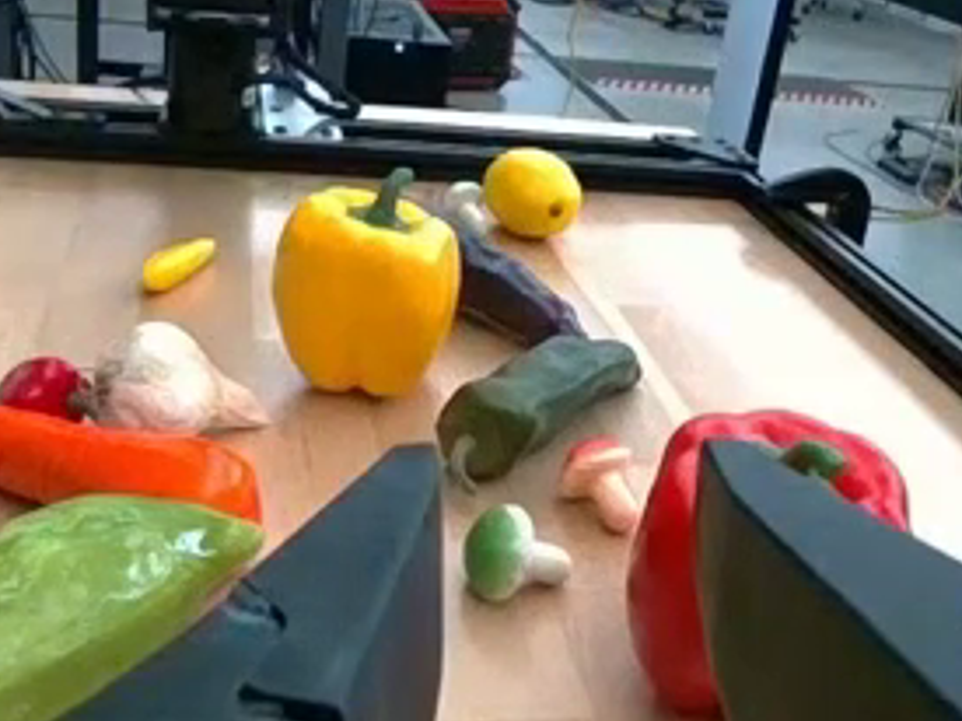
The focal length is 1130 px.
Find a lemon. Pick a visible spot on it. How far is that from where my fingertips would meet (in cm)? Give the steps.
Where the fingertips would meet: pixel (551, 516), depth ≈ 10.9 cm
Lemon: pixel (533, 190), depth ≈ 66.3 cm
Forward = object depth - fingertip depth = 66.3 - 10.9 = 55.4 cm
Right of the fingertips ≈ 4.3 cm
Down from the fingertips ≈ -9.7 cm
Straight-line distance = √(forward² + right² + down²) = √(55.4² + 4.3² + (-9.7)²) = 56.4 cm
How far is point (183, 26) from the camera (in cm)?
69.4
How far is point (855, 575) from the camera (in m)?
0.07
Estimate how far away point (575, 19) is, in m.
3.99
